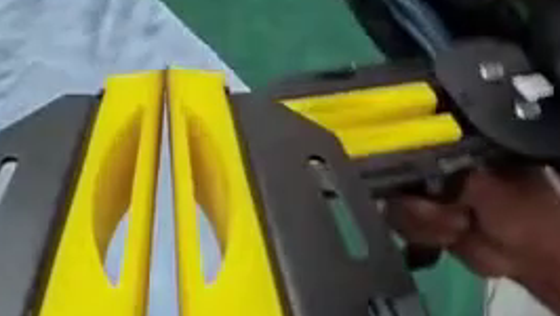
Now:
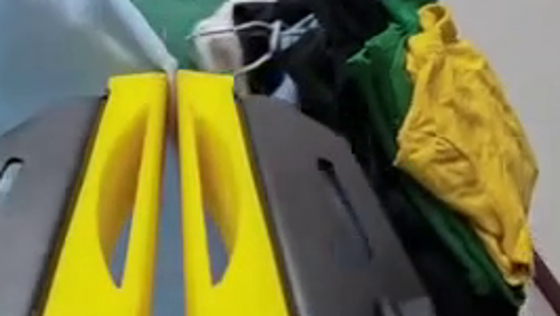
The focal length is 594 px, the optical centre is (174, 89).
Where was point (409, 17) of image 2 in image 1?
out of view
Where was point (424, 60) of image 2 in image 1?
out of view
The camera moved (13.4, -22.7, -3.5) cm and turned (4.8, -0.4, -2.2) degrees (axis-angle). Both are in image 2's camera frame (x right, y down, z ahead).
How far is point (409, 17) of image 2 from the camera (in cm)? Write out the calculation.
Same point in image 1: out of view, so can't triangulate
Depth by eye ≈ 104.8 cm
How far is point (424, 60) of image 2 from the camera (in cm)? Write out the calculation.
Same point in image 1: out of view, so can't triangulate
Depth by eye ≈ 93.8 cm
